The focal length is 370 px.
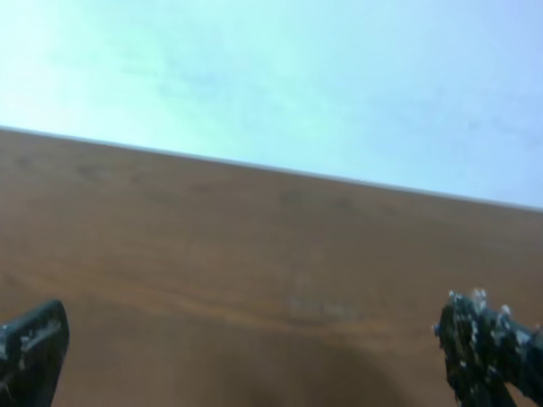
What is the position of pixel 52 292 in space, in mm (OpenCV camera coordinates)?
(-232, 94, 372)

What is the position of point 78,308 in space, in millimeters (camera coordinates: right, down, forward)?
(-197, 107, 361)

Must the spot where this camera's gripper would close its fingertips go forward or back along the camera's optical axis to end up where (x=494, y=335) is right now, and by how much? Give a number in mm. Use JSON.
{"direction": "back", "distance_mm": 17}

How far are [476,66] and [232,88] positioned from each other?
1.193ft

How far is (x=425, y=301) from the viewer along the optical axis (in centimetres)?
44.2

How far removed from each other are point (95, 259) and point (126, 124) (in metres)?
0.30

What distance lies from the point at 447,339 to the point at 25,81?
742 mm

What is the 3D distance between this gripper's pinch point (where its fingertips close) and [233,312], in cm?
30.5

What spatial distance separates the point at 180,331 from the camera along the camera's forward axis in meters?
0.36

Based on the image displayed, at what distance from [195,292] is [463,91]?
1.598ft

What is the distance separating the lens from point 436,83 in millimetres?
564

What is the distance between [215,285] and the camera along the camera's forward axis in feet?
1.36

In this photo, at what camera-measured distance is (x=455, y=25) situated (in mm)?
523

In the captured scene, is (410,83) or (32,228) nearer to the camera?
(32,228)

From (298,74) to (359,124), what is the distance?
129 millimetres

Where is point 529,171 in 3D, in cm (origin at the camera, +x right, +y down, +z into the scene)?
(42.3, -5.3, 62.6)

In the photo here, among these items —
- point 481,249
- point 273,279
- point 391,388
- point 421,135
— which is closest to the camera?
point 391,388

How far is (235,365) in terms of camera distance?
337mm

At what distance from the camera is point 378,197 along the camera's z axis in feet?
2.06

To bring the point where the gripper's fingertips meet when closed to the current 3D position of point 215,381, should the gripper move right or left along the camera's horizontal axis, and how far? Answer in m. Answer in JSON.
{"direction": "left", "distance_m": 0.043}

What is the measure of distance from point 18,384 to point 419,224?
573 mm

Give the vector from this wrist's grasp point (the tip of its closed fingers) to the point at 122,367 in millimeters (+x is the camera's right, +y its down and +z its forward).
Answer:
(-126, 112, 223)

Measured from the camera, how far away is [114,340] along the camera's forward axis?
13.31 inches

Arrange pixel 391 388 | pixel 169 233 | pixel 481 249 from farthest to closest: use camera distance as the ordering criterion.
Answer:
pixel 481 249 > pixel 169 233 > pixel 391 388

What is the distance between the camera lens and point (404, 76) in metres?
0.56

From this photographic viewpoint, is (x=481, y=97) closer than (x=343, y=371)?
No

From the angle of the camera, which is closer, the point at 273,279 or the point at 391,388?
the point at 391,388
